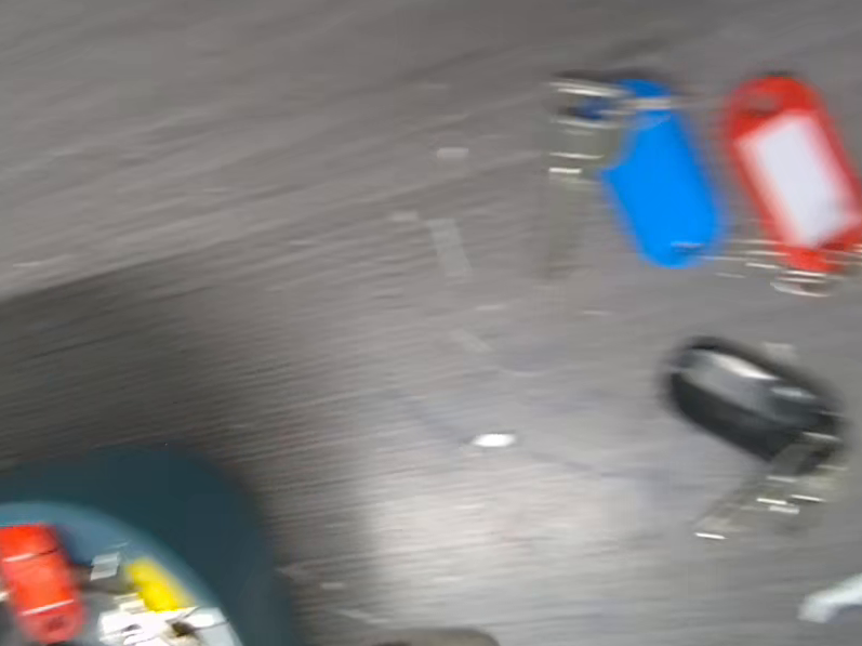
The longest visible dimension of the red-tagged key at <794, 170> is 5.2 centimeters.
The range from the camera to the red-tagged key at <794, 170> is 18.2 centimeters.
